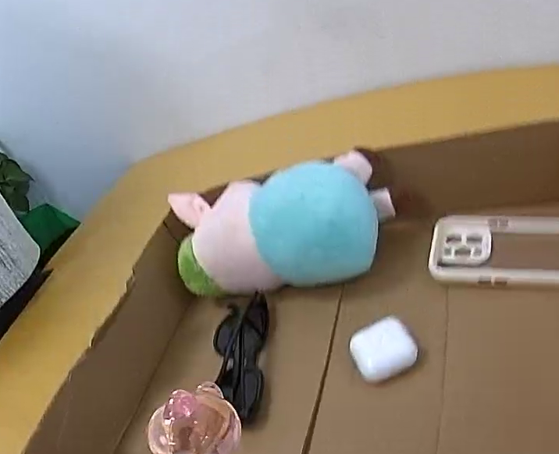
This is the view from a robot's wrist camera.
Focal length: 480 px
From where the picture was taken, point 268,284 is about 42 centimeters away.
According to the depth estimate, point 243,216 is 40 centimeters from the camera.
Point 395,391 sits 30 centimeters from the camera.
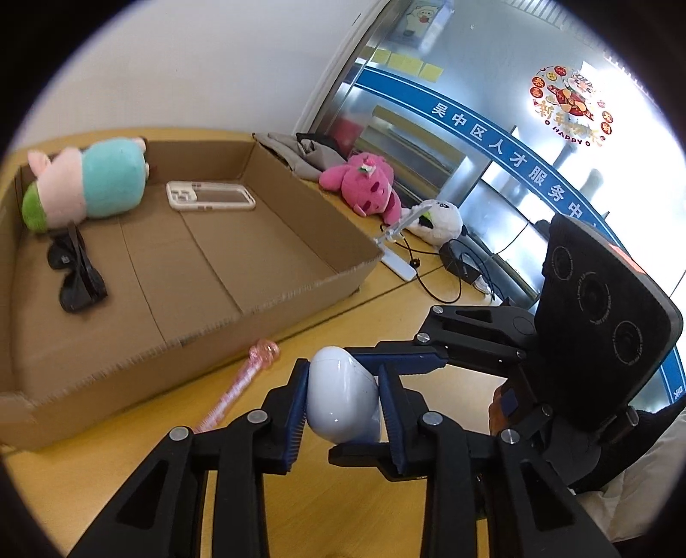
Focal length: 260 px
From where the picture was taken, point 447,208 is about 65 centimeters away.
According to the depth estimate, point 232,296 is 26 centimeters from the camera.
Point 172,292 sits 22 centimeters from the camera.
